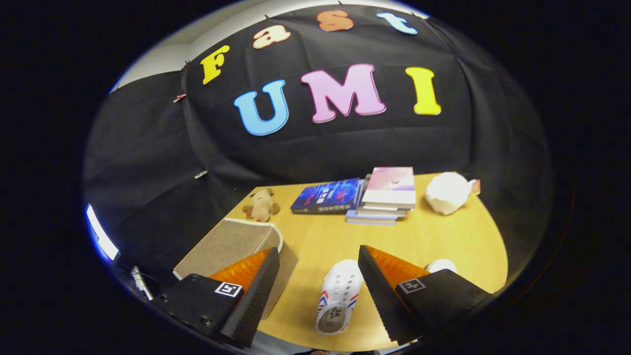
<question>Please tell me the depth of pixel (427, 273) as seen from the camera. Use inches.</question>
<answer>About 3.0 inches.</answer>
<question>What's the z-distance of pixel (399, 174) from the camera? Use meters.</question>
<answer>About 0.544 meters.</answer>
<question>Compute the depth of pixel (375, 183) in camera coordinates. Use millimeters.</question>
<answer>About 536 millimeters.</answer>
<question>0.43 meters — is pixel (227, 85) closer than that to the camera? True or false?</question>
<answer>False.</answer>
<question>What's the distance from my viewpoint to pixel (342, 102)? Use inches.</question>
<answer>About 25.0 inches.</answer>
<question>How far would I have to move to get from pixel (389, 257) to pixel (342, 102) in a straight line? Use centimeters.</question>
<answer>About 71.7 centimeters.</answer>
